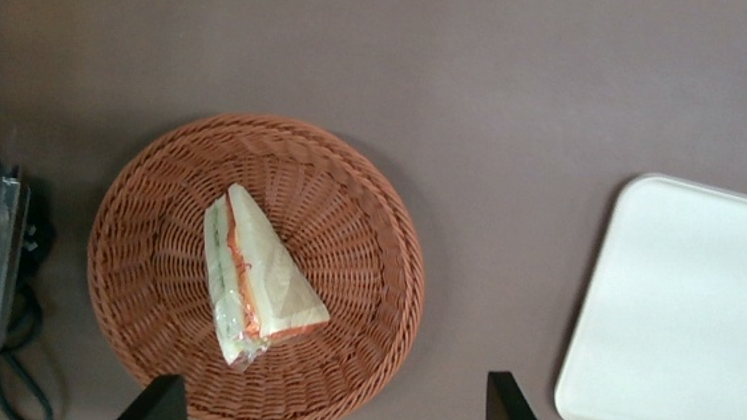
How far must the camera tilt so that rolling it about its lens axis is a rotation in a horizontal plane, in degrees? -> 12 degrees
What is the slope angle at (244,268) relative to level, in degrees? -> 43 degrees
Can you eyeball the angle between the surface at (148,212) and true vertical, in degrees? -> 28 degrees
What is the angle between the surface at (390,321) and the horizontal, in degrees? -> 63 degrees
